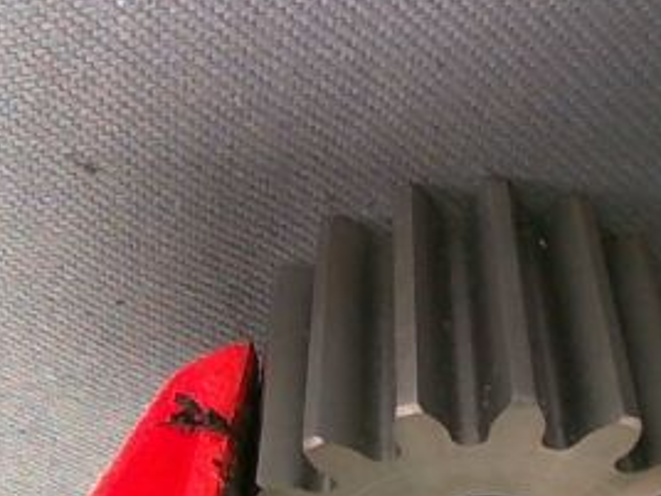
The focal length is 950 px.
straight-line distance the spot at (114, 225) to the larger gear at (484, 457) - 4 centimeters
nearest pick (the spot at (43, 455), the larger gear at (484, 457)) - the larger gear at (484, 457)
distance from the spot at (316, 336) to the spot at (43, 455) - 5 centimeters
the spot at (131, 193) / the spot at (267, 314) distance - 2 centimeters
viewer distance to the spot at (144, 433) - 8 centimeters
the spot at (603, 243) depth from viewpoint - 9 centimeters
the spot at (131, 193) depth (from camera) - 9 centimeters
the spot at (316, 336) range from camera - 8 centimeters
